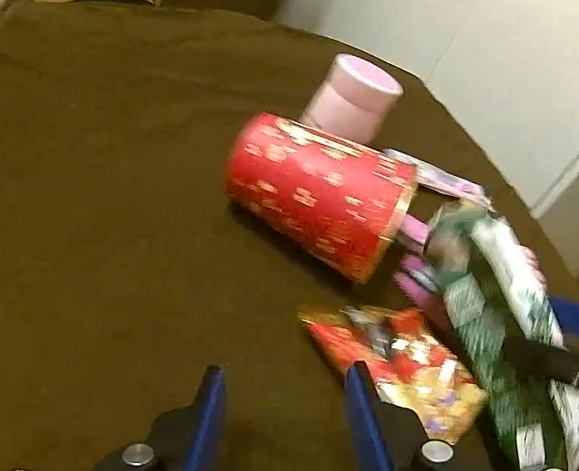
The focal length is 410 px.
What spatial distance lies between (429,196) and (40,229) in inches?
10.88

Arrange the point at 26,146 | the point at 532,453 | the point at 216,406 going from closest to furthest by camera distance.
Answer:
1. the point at 216,406
2. the point at 532,453
3. the point at 26,146

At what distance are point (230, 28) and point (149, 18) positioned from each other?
8.0 cm

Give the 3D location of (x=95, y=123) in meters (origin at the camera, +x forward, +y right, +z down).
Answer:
(0.225, -0.119, -0.072)

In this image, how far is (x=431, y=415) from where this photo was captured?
155mm

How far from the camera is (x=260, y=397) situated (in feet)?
0.51

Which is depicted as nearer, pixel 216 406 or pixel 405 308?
pixel 216 406

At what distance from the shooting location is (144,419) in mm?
131

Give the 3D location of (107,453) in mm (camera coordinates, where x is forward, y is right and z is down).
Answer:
(117, -64, 75)

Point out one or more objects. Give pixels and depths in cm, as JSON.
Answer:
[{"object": "brown table", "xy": [88, 188], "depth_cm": 19.1}]

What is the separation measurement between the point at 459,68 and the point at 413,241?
641 mm

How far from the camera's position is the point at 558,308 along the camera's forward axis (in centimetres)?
18.4

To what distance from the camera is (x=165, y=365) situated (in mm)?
149

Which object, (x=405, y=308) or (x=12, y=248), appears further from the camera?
(x=405, y=308)

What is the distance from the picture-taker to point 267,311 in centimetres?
18.5

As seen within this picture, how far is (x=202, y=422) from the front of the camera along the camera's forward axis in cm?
8.7

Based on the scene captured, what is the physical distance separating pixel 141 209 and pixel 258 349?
9.1 cm

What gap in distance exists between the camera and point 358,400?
100mm
